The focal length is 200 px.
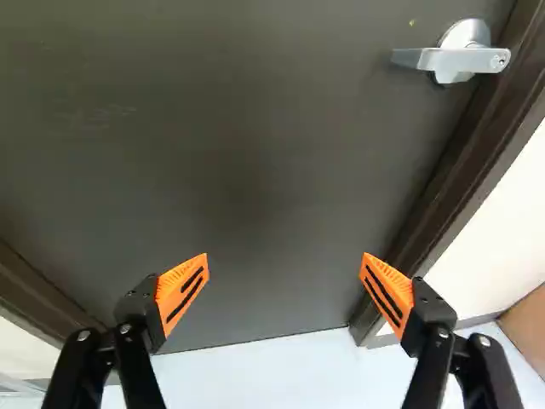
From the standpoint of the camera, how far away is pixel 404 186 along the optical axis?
441mm

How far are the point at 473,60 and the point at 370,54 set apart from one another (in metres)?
0.123

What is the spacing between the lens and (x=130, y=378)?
0.271 ft

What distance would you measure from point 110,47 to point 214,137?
0.509 ft

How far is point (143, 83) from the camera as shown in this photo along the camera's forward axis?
0.877ft

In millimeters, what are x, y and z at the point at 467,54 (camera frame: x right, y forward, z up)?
(228, 236, 192)

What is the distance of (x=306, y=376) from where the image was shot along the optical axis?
2.495 feet

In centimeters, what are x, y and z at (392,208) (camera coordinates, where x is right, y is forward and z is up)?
(26.7, 48.0, 1.1)

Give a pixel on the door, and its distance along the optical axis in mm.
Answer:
(231, 153), 345 mm

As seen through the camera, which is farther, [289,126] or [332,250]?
[332,250]

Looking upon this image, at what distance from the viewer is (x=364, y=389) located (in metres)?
0.724

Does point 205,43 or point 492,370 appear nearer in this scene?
point 492,370

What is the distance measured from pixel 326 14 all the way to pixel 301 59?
55mm

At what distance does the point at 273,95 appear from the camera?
0.974 ft

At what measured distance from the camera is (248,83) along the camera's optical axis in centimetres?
28.3

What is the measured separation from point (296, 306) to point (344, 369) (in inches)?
13.07

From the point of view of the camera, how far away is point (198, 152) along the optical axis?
0.335m

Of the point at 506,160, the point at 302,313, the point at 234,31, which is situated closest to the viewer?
the point at 234,31
